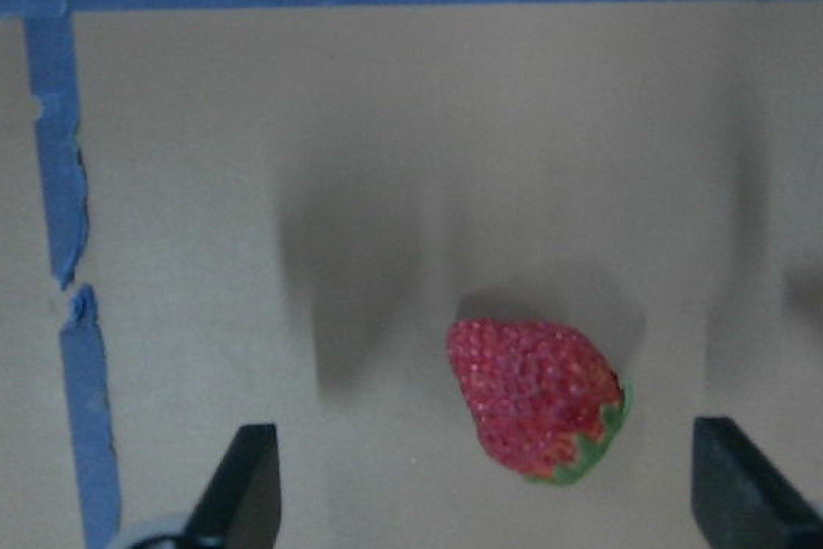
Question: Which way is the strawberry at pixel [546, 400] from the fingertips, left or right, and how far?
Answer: Right by 1 centimetre.

